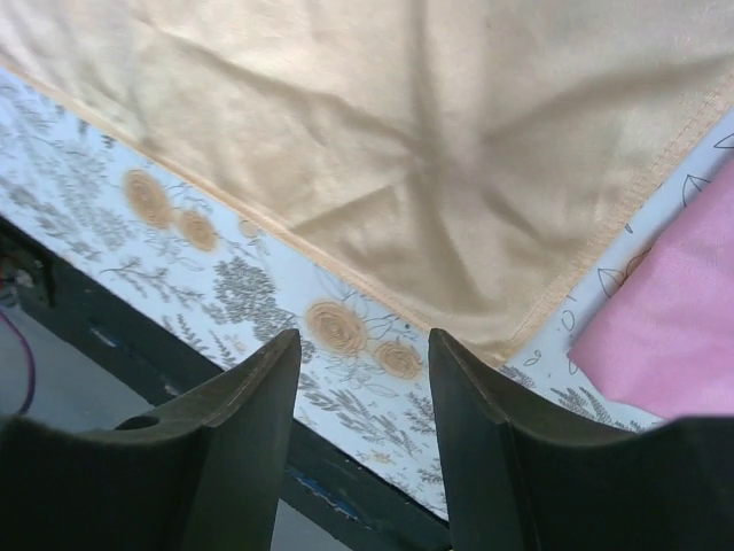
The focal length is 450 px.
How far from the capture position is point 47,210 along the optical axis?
1.134 ft

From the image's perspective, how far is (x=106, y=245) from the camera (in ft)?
1.098

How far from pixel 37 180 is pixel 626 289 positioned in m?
0.388

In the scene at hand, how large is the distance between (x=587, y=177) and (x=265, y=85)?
145mm

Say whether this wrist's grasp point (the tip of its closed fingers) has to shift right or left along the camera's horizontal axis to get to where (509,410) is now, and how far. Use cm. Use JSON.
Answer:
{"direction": "right", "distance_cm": 2.7}

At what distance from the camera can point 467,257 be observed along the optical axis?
0.205 metres

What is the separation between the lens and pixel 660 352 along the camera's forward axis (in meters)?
0.178

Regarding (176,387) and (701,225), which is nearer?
(701,225)

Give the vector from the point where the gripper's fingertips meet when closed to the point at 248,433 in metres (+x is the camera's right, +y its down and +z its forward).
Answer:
(-0.021, 0.010, -0.064)

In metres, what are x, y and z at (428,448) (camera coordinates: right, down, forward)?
(0.039, 0.108, 0.290)

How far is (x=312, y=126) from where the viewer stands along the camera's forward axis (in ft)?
0.680

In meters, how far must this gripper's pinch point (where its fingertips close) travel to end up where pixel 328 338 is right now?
0.132

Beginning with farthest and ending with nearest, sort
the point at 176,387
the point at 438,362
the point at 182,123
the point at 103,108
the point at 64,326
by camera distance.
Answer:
the point at 64,326 > the point at 176,387 > the point at 103,108 > the point at 182,123 > the point at 438,362

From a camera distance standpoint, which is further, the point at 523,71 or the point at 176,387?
the point at 176,387

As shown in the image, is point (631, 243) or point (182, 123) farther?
point (182, 123)

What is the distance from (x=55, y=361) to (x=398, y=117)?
0.508 metres

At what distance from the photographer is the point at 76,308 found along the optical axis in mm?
412

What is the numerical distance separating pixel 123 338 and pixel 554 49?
1.301 feet

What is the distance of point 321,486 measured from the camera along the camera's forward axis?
37.9 cm

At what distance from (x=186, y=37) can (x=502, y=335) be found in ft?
0.688

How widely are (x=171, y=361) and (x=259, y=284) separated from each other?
156 mm

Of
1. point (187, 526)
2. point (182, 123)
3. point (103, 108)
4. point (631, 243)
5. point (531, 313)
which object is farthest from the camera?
point (103, 108)

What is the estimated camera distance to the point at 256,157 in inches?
9.11

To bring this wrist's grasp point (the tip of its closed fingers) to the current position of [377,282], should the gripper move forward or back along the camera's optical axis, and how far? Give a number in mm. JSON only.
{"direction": "forward", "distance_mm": 87}

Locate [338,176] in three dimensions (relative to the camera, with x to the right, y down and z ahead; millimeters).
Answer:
(-14, -49, 214)

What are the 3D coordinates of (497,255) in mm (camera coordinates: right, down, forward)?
(58, -11, 200)

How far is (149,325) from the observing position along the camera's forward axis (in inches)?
14.44
